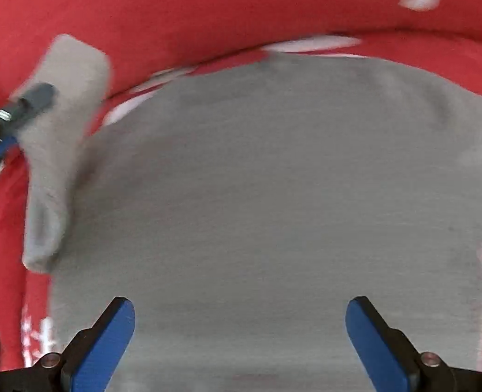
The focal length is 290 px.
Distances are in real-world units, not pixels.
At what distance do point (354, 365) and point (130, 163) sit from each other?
27.3 cm

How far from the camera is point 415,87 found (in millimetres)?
215

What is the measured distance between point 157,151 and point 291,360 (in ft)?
0.732

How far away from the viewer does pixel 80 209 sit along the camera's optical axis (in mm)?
284

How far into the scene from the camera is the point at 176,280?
21.4 cm

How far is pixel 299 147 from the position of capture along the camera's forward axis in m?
0.226

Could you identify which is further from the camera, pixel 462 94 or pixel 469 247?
pixel 462 94

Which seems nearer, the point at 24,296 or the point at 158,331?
the point at 158,331

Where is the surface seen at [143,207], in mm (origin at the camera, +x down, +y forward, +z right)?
(10, 252, -90)

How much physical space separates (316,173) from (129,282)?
0.595ft

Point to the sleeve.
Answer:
(61, 129)

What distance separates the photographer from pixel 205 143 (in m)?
0.259

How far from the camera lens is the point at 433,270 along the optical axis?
158 millimetres

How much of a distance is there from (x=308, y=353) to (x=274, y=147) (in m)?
0.160

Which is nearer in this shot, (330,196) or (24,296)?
(330,196)

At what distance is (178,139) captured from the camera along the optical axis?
27.2 centimetres

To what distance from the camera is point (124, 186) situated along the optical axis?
0.272 m

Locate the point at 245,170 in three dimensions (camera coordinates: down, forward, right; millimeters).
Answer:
(-21, 233, 4)
